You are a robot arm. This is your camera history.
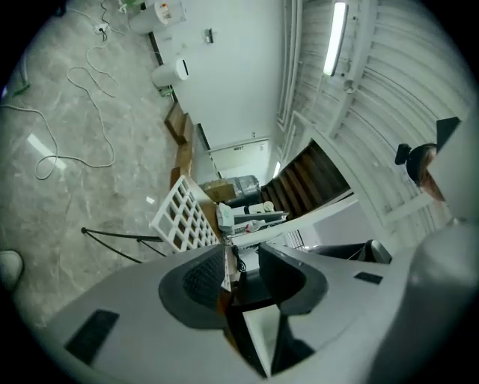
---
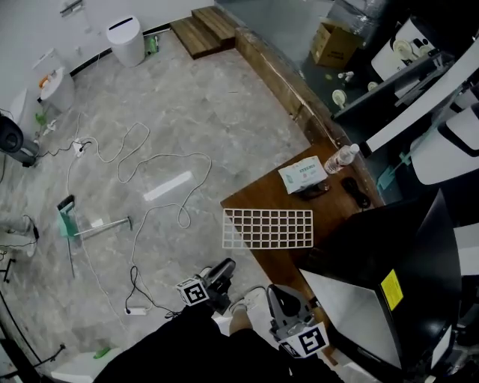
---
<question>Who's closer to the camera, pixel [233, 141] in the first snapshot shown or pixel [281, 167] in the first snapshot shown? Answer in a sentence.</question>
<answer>Pixel [233, 141] in the first snapshot shown is closer to the camera.</answer>
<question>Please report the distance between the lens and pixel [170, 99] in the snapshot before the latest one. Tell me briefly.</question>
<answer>Somewhere near 5.5 feet.</answer>
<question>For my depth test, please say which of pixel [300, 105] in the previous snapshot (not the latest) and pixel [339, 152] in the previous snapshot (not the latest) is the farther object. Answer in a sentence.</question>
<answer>It's pixel [300, 105] in the previous snapshot (not the latest).</answer>
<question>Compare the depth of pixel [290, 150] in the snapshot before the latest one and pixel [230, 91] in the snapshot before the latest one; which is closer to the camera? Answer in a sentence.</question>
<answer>The closer one is pixel [230, 91] in the snapshot before the latest one.</answer>
